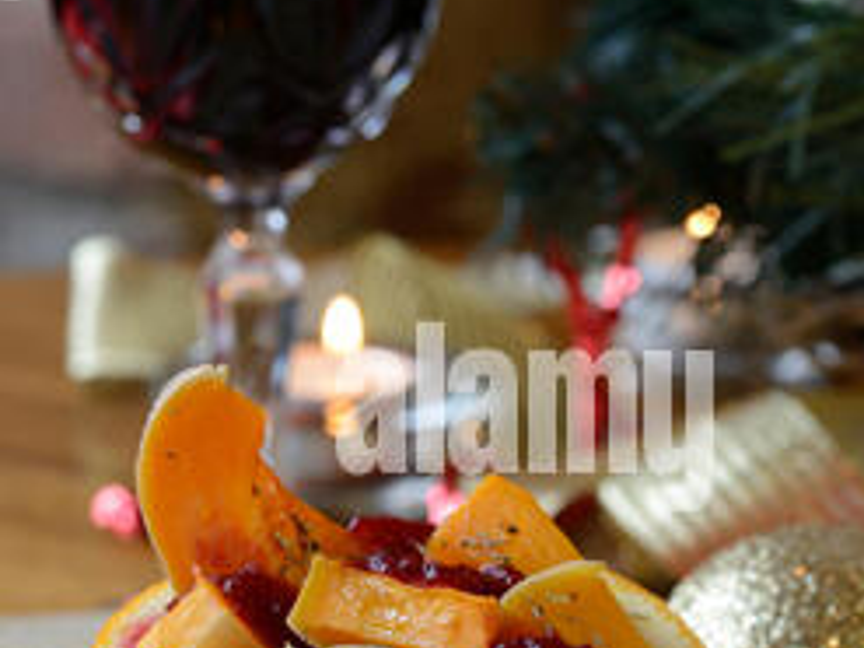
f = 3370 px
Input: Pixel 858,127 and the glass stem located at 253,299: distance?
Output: approx. 0.10 metres
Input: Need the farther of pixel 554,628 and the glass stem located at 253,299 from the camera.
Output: the glass stem located at 253,299
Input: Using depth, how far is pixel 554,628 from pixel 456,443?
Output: approx. 0.13 metres
